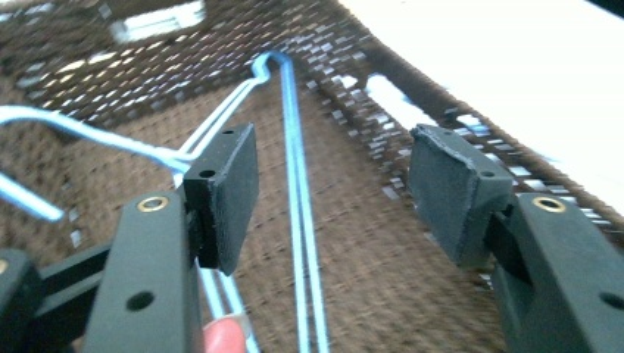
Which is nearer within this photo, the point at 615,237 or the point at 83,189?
the point at 615,237

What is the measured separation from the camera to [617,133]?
1.172 feet

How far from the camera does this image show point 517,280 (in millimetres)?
73

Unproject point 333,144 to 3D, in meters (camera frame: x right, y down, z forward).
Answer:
(0.023, -0.031, 0.315)

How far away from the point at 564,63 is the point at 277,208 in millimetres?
445

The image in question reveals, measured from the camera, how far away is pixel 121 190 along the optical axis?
0.887 feet

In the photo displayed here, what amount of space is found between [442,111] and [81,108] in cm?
31.4

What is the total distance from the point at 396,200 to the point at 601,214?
0.468 feet

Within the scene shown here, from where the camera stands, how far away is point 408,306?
0.757ft

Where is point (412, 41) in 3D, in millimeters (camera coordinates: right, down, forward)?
(141, -184, 436)

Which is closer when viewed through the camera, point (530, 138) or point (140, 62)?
point (140, 62)

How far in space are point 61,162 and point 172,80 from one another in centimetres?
12.8

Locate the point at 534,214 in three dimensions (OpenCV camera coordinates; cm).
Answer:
(4.9, 0.8, 6.9)

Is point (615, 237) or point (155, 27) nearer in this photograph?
point (615, 237)

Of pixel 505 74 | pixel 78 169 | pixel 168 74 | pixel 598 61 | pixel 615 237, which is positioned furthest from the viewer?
pixel 598 61

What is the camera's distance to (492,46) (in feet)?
1.460

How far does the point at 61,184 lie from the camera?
10.01 inches

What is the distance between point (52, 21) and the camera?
0.239 metres

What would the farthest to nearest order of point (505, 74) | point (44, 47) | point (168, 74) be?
point (505, 74) > point (168, 74) > point (44, 47)

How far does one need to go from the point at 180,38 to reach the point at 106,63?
6.9 centimetres

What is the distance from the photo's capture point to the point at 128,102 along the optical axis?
0.317 meters

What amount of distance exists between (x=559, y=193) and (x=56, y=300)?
21.4 cm

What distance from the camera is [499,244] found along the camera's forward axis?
0.078 m
